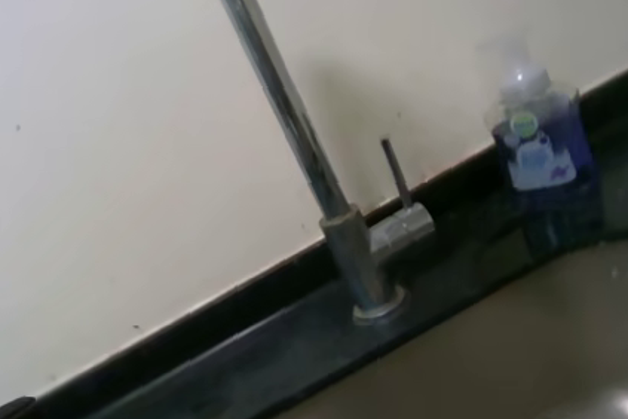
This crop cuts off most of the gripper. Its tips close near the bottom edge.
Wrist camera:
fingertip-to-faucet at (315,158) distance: 31 centimetres.
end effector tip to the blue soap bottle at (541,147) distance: 41 centimetres.
